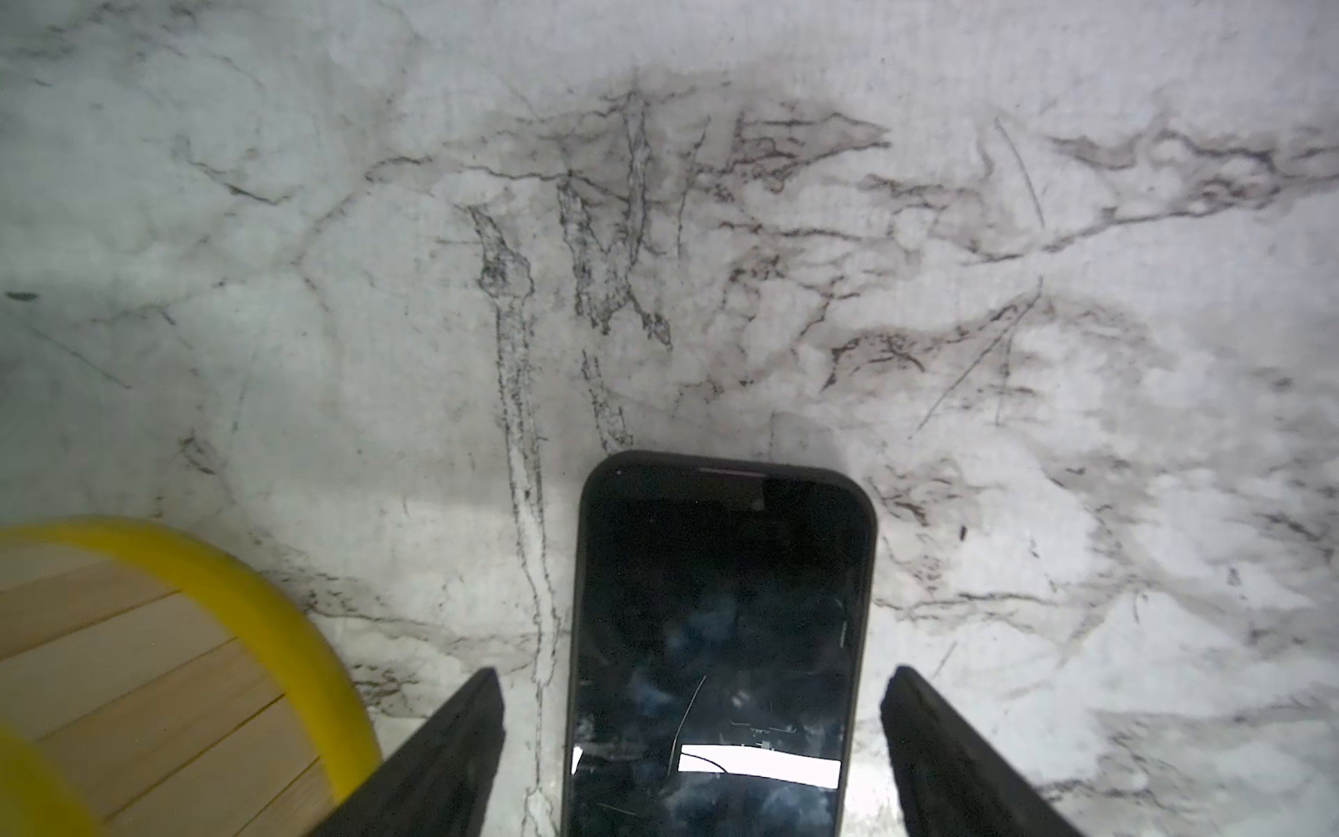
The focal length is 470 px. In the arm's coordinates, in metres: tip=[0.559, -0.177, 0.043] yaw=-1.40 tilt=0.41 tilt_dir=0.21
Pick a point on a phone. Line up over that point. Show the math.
Phone: pixel (722, 553)
Where the gripper would land: (684, 634)
Offset right in the image ~ 0.009 m
Offset up in the image ~ 0.020 m
Image right, in the arm's axes = (cos(yaw), sin(yaw)) = (cos(-1.40), sin(-1.40)) = (0.170, -0.985)
Image up, in the arm's axes = (-sin(yaw), cos(yaw)) = (0.985, 0.170)
Move = offset right * image right + offset up * image up = 0.009 * (0.170, -0.985) + 0.020 * (0.985, 0.170) = (0.021, -0.005) m
New position = tip + move = (0.559, -0.177) + (0.021, -0.005) = (0.580, -0.182) m
Distance to move = sqrt(0.021**2 + (-0.005)**2) = 0.022 m
Lined up already (within 0.02 m)? 0.022 >= 0.02, so no
